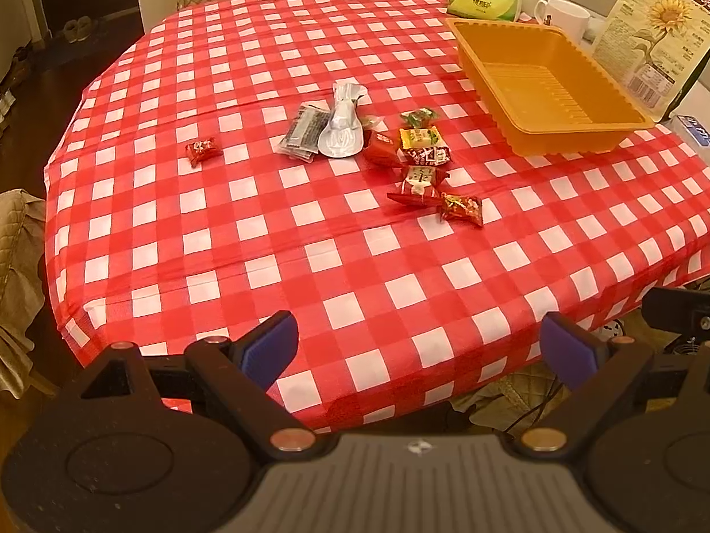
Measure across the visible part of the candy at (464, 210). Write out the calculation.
Physical size ≈ 4.2 cm
Edges: (440, 207), (481, 212)
Apparent size = √((481 − 440)² + (212 − 207)²) = 41 px
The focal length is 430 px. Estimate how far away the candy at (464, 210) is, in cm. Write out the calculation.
Distance from the camera = focal length × physical size ÷ apparent size = 430 × 4.2 ÷ 41 = 44.0 cm
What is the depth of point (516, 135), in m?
0.477
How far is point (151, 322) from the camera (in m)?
0.300
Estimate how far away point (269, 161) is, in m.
0.446
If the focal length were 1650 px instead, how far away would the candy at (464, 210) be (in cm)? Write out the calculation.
Distance from the camera = focal length × physical size ÷ apparent size = 1650 × 4.2 ÷ 41 = 169.0 cm
